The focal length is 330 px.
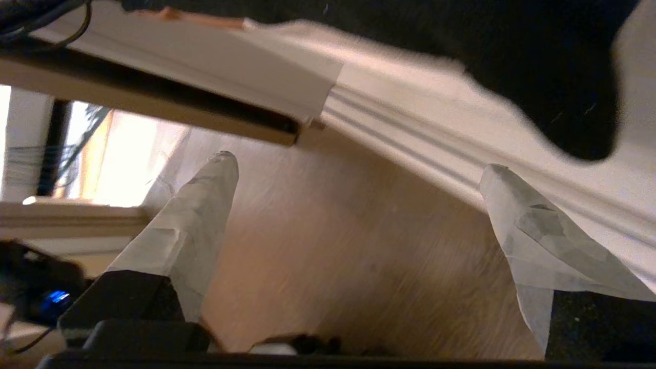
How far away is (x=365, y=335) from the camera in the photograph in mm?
809

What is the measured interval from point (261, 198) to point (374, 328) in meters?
0.563

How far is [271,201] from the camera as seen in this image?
108.5cm

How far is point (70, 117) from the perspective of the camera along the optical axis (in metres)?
2.766

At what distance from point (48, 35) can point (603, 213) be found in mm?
894

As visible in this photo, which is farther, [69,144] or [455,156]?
[69,144]

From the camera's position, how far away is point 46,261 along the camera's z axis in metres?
0.587

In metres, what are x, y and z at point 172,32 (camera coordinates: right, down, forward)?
(-0.292, -0.282, 0.605)

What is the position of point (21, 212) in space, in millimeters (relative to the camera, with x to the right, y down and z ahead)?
(-1371, 121, 1449)

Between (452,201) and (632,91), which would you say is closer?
(632,91)

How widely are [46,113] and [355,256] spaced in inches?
124.78

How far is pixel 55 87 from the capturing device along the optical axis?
0.647 m

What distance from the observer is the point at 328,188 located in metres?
0.923

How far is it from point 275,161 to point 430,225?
1.873 feet

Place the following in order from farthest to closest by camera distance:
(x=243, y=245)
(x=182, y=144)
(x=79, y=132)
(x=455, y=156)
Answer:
1. (x=79, y=132)
2. (x=182, y=144)
3. (x=243, y=245)
4. (x=455, y=156)

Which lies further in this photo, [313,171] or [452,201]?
[313,171]

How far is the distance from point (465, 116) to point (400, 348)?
52.4 centimetres

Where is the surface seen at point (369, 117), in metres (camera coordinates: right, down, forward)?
(0.093, -0.165, 0.796)

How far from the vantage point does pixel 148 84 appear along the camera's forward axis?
76.5 cm

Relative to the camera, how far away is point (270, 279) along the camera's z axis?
105.5cm

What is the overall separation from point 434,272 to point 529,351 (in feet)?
0.689

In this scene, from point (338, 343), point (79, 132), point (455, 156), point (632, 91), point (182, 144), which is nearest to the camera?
point (632, 91)

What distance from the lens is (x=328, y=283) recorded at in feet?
2.928
